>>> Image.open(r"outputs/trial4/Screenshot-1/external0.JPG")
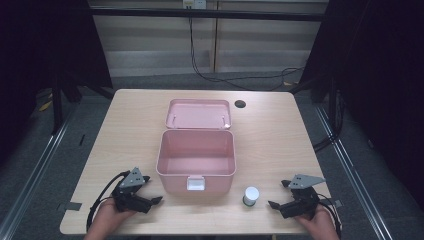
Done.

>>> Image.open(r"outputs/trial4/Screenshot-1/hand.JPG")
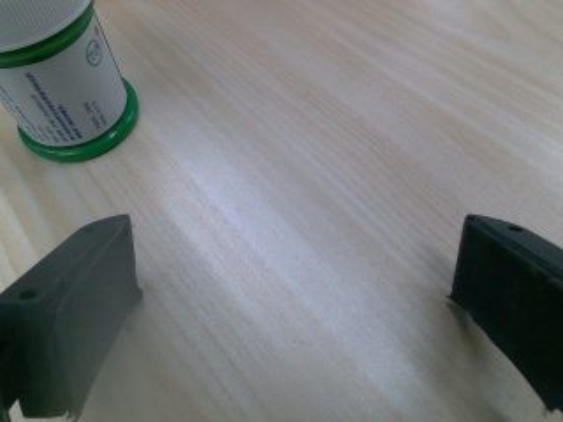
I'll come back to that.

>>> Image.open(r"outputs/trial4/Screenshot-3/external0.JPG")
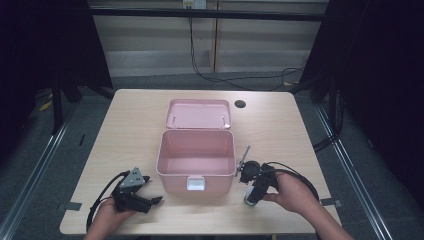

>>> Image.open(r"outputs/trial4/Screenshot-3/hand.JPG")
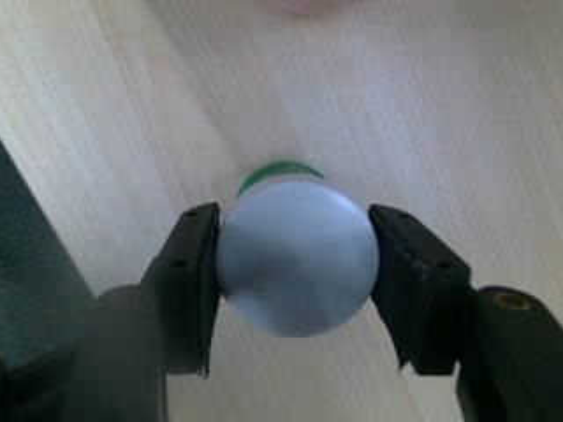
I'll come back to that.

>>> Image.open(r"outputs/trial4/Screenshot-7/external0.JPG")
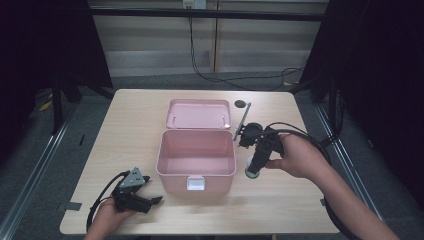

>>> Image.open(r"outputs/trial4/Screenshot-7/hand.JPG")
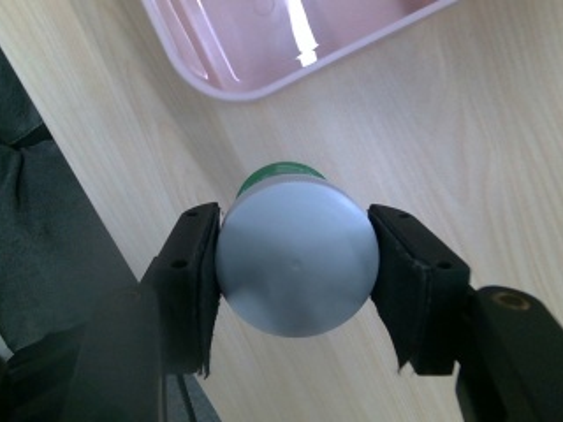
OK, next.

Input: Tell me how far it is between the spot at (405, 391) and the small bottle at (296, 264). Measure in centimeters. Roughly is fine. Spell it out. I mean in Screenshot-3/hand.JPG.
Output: Thirteen centimetres
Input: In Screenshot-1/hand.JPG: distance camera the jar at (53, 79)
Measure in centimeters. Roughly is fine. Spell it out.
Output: Ten centimetres
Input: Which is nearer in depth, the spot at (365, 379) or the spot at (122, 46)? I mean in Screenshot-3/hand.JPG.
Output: The spot at (122, 46)
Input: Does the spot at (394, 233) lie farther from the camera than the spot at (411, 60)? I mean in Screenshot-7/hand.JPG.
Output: No
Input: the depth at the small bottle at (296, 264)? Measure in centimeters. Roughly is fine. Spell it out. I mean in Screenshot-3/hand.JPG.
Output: Nine centimetres
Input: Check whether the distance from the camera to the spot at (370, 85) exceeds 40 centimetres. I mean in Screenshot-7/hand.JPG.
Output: No
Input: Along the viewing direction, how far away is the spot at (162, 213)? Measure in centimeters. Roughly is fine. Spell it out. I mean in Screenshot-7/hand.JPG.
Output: Twenty-seven centimetres
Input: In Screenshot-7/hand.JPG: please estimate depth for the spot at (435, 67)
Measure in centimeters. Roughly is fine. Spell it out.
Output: Twenty-six centimetres
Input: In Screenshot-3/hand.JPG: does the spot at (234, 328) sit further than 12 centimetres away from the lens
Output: Yes
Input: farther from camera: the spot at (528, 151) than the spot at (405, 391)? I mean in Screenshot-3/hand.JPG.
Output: No
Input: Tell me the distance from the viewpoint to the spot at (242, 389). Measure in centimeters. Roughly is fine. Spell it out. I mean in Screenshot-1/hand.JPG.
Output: Nine centimetres
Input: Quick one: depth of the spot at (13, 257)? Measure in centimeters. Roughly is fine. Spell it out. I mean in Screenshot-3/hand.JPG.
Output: Twenty-two centimetres
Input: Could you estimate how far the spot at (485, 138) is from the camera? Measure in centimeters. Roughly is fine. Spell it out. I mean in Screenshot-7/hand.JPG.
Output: Twenty-seven centimetres
